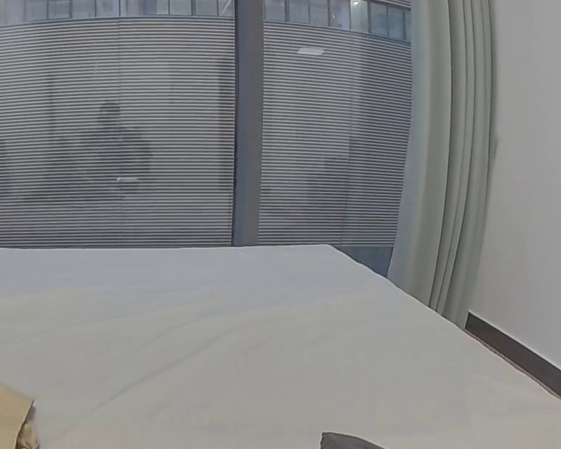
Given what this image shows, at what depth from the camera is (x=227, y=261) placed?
128.1cm

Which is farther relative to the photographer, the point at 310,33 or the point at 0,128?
the point at 310,33

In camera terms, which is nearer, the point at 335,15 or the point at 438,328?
the point at 438,328

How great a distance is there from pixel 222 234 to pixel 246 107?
54.3 cm

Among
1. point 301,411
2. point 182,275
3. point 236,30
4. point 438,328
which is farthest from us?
point 236,30

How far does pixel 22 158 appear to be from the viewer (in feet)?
4.20

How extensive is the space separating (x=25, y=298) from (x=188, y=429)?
60.1 centimetres

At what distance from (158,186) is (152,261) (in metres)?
0.43

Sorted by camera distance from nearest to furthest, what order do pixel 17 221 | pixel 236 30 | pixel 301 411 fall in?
pixel 301 411 → pixel 17 221 → pixel 236 30

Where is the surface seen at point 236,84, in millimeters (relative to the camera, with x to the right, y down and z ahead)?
(-158, -574, 1529)

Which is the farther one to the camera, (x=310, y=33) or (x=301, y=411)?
(x=310, y=33)

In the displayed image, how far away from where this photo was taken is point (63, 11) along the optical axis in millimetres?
1238

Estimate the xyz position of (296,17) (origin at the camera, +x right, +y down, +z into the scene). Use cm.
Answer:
(10.7, -83.1, 149.1)

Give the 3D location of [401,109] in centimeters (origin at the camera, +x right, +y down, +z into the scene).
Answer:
(54.7, -49.8, 170.2)

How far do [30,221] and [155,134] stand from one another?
0.65 m

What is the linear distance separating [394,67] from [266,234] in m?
0.92

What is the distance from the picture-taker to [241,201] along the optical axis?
155.0 centimetres

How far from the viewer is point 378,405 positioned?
598 mm

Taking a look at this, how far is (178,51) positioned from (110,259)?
88.7 cm

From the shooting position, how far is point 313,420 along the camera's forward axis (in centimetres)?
54.2

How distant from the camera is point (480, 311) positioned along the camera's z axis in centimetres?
171.5

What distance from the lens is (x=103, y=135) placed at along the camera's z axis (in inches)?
54.92

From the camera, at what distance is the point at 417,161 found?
161.3cm
